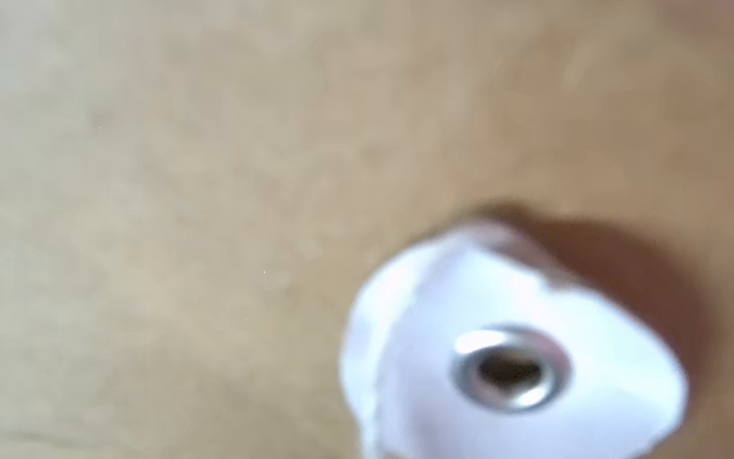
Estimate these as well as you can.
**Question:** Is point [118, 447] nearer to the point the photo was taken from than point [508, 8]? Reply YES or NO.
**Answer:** NO

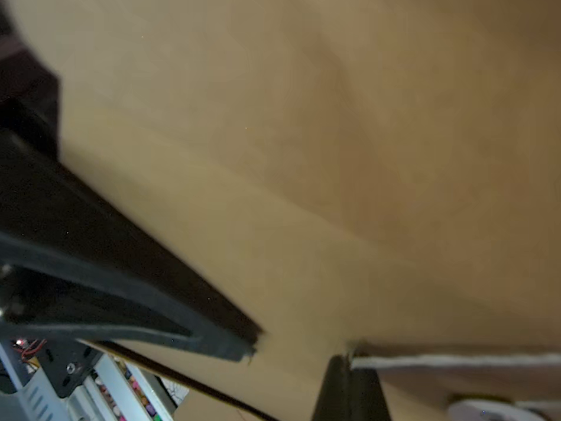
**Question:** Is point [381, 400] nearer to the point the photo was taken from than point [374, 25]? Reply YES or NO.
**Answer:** NO

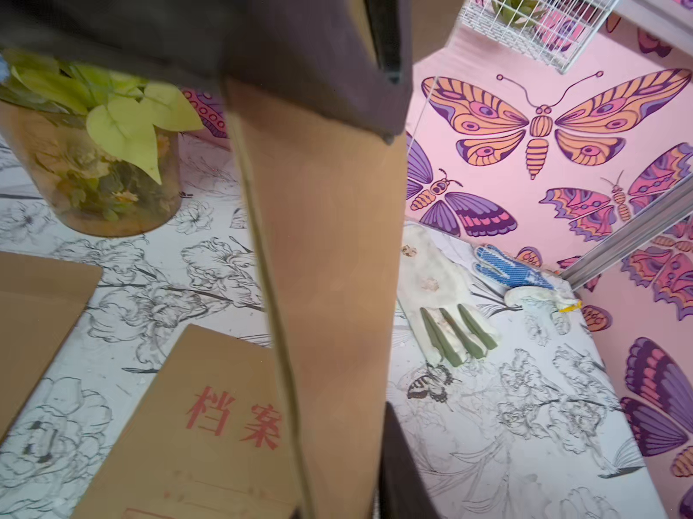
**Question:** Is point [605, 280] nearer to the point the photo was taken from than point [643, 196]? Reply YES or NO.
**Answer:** NO

